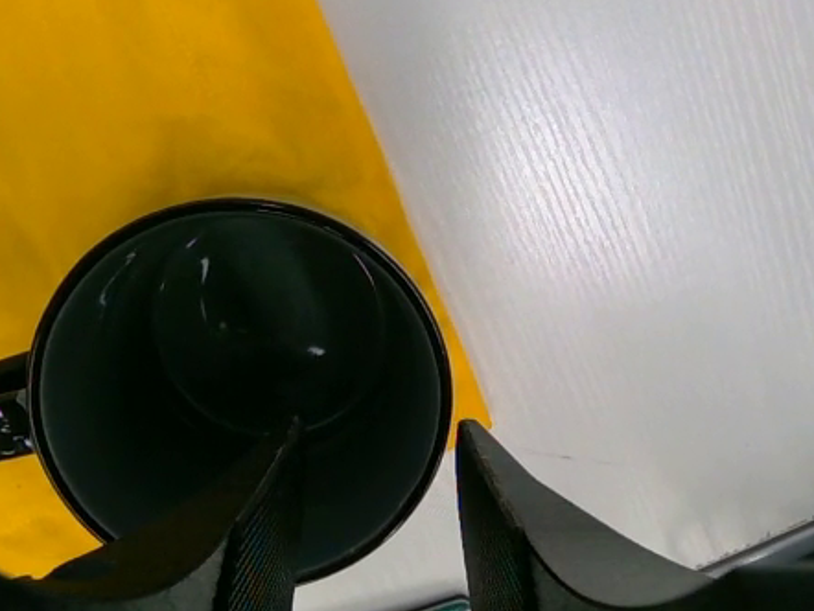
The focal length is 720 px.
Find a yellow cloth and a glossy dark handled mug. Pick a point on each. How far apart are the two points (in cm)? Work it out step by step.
Yellow cloth: at (83, 70), depth ≈ 20.9 cm
Glossy dark handled mug: at (223, 319), depth ≈ 21.0 cm
Offset across the image ≈ 8.4 cm
Depth offset = 21.0 - 20.9 = 0.1 cm
Distance = sqrt(offset across the image^2 + depth offset^2) = sqrt(8.4^2 + 0.1^2) = 8.4 cm
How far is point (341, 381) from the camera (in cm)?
21.9
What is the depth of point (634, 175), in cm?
23.4
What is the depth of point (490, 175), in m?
0.230
